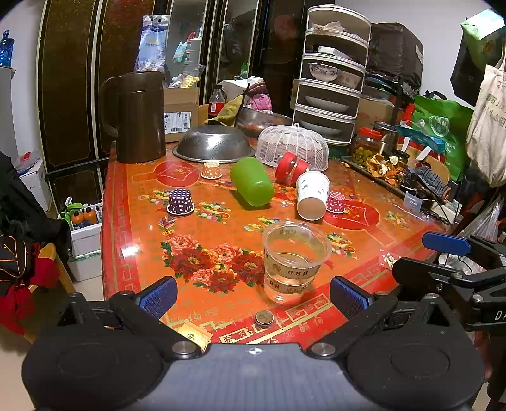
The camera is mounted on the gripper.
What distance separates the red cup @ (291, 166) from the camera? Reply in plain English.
The z-distance from the camera to the red cup @ (291, 166) is 50.2 centimetres.
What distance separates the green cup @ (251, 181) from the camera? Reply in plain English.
The z-distance from the camera to the green cup @ (251, 181) is 40.5 centimetres.
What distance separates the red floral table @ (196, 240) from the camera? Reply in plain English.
The z-distance from the camera to the red floral table @ (196, 240) is 34.2 centimetres.
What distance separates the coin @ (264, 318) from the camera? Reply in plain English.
The z-distance from the camera to the coin @ (264, 318) is 24.0 centimetres.
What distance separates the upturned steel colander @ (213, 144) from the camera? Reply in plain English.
The z-distance from the camera to the upturned steel colander @ (213, 144) is 60.7 centimetres.
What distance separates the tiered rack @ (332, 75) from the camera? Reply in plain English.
The z-distance from the camera to the tiered rack @ (332, 75) is 61.6 centimetres.
